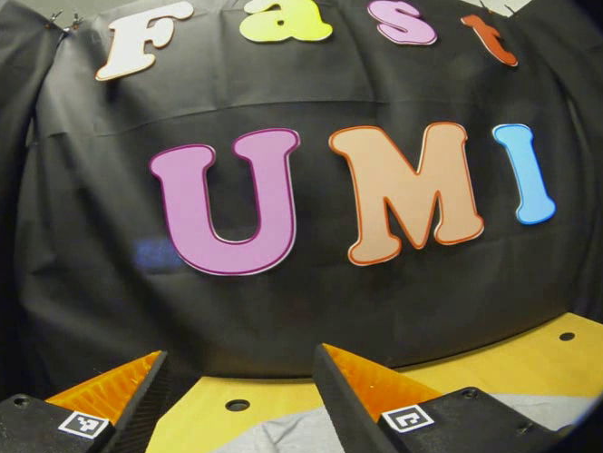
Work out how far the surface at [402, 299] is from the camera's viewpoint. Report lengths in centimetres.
59.4 centimetres
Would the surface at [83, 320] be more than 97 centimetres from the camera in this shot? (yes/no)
no
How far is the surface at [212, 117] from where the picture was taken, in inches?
23.0 inches
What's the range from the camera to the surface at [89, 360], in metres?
0.502 metres
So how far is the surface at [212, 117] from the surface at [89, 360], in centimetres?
74.4 centimetres
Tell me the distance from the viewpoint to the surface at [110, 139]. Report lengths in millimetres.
569 millimetres
